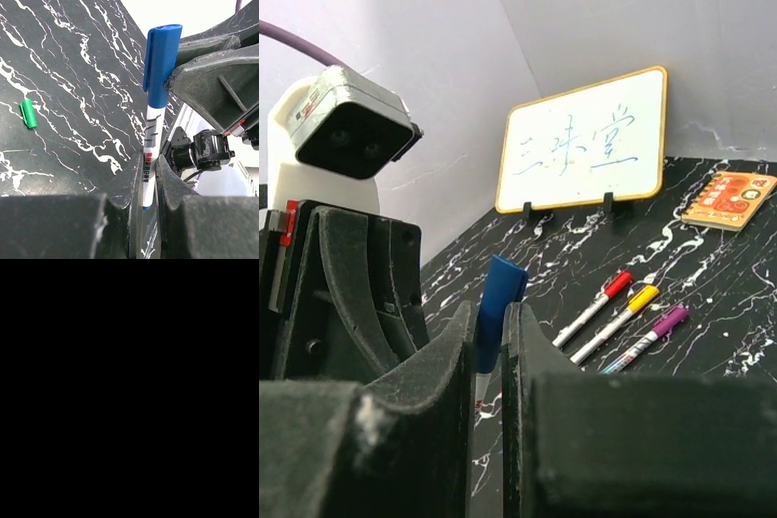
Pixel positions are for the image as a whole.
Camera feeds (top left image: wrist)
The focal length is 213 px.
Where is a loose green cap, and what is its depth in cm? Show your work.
Location: (28, 113)
Edges: (24, 100), (32, 129)
Apparent size = √((32 - 24)² + (129 - 100)²) = 30 px
True size ≈ 4.2 cm
Depth = focal length · true size / apparent size = 213 · 4.2 / 30 = 29.8 cm
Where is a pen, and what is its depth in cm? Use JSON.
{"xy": [151, 132], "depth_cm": 12.2}
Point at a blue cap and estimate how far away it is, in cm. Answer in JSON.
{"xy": [159, 64], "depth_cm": 10.1}
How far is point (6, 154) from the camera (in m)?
0.270
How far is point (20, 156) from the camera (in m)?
0.282
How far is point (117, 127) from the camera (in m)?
0.430
